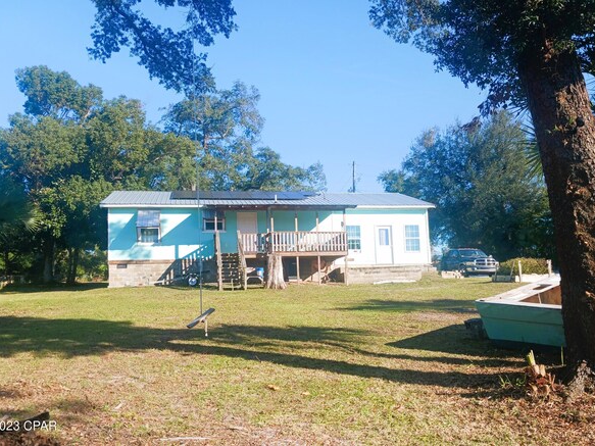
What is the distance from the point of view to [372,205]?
28.2m

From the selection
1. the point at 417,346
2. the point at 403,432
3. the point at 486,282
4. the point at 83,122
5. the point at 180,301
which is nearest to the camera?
the point at 403,432

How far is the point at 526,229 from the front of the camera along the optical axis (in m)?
32.1

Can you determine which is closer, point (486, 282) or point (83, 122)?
point (486, 282)

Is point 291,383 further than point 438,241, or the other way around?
point 438,241

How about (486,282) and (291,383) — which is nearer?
(291,383)

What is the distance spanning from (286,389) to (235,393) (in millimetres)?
531

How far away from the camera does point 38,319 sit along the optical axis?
12.5m

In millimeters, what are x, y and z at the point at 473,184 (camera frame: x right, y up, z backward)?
(13122, 2896, -40656)

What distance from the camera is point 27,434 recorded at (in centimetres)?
332

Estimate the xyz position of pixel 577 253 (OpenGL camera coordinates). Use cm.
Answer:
(257, -28, -499)

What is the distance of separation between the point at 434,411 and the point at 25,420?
3287 millimetres

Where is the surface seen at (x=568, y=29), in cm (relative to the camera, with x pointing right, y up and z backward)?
(265, 189, -529)

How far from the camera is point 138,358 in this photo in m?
7.42

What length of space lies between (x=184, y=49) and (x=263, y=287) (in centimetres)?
1369

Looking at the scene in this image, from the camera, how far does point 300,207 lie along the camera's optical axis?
2546 centimetres

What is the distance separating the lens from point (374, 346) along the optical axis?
8112 mm

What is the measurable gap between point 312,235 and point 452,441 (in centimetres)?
2086

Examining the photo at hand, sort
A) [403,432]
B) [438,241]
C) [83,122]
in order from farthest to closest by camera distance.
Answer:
[438,241] → [83,122] → [403,432]

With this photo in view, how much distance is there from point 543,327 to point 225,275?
17.4 m

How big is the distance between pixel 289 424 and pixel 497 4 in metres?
4.75

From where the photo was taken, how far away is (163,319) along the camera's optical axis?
39.0ft

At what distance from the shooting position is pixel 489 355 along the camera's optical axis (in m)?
7.14
